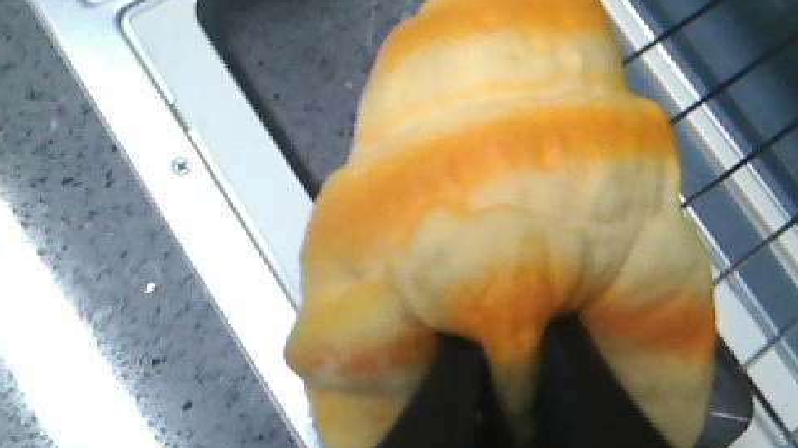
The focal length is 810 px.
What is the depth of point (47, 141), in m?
0.275
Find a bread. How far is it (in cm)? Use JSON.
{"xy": [501, 199], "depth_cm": 10.8}
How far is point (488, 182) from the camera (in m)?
0.109
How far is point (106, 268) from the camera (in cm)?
26.7
